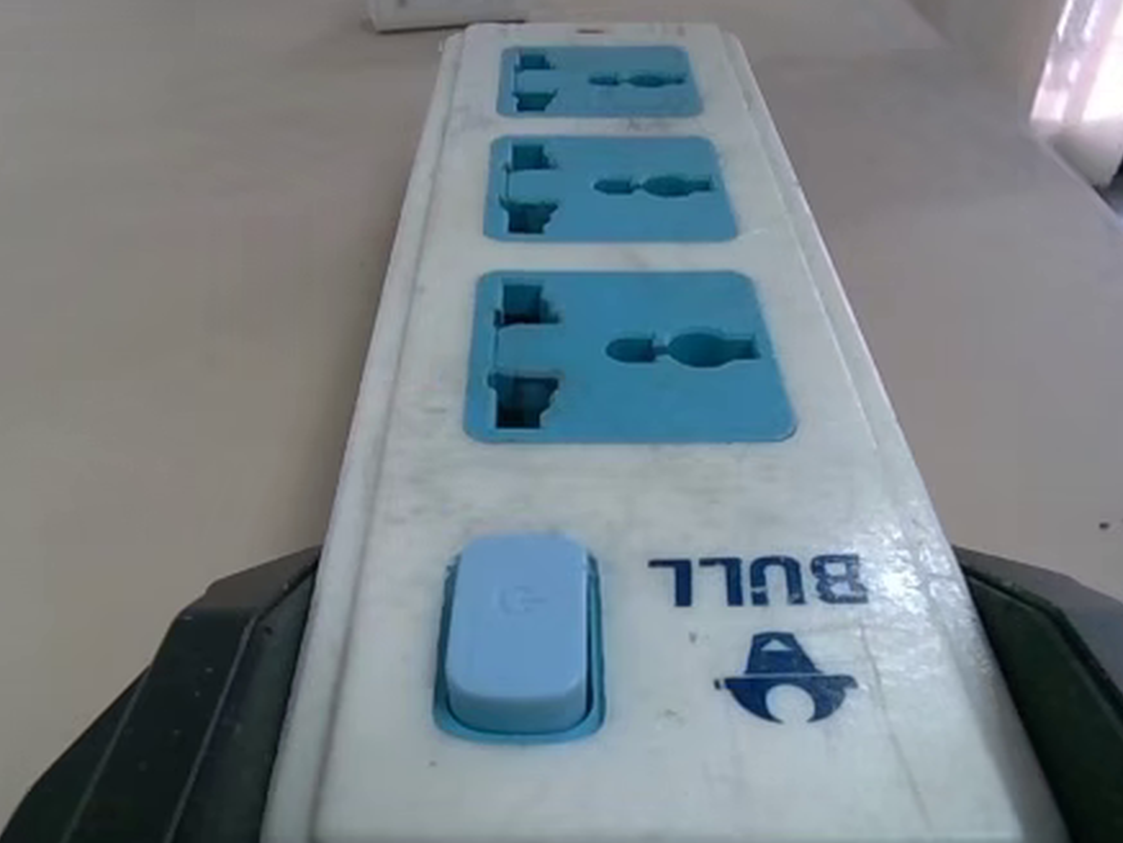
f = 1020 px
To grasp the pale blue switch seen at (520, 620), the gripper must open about 11 mm.
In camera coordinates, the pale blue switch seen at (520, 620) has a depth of 78 mm.
